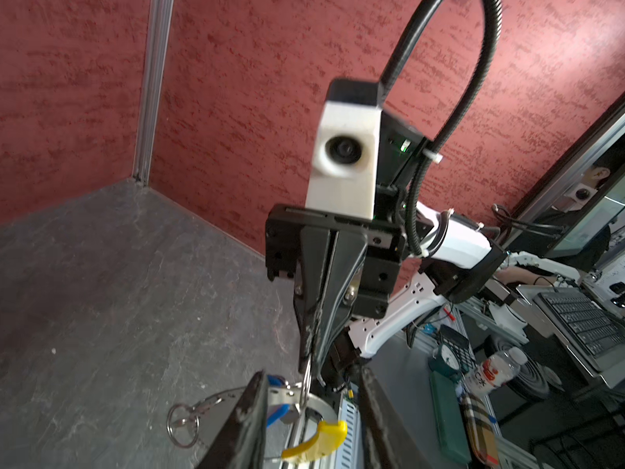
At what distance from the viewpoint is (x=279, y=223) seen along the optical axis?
7.26 inches

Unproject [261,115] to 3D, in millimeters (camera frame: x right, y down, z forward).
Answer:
(-140, -304, 719)

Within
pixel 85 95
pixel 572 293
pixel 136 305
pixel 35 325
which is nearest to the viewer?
pixel 35 325

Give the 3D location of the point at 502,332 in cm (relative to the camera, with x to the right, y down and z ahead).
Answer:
(85.7, 41.4, 118.9)

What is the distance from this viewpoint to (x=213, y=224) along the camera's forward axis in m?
0.92

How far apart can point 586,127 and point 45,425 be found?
110.5 centimetres

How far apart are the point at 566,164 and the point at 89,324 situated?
1.04 m

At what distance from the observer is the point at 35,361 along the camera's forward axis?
419 millimetres

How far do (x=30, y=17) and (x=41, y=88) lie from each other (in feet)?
0.38

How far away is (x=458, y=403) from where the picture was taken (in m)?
0.73

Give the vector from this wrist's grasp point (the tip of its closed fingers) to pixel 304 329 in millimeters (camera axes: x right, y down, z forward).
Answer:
(-4, -4, 43)

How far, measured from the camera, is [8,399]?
37.7cm

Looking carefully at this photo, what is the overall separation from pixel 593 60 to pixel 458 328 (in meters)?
0.85

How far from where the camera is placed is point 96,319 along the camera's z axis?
501 millimetres

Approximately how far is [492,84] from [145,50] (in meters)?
0.85

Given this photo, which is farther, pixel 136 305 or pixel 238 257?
pixel 238 257

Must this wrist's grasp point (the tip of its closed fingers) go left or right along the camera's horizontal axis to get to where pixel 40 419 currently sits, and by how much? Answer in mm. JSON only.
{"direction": "left", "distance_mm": 388}

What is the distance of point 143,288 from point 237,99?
50.2 centimetres

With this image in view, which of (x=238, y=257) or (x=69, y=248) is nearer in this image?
(x=69, y=248)

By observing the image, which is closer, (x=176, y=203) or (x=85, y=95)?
(x=85, y=95)

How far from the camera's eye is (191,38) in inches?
26.55

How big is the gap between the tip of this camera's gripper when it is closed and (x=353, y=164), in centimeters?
10.8

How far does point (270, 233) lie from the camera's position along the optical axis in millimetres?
190

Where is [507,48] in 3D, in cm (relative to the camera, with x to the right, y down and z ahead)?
(40.6, -36.3, 54.6)

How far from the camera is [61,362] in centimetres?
43.3

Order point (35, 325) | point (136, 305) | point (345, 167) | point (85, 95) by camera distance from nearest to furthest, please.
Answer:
point (345, 167) → point (35, 325) → point (136, 305) → point (85, 95)

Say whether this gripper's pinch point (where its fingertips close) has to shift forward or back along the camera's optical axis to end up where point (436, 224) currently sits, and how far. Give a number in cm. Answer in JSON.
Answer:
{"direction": "forward", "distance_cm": 25.4}
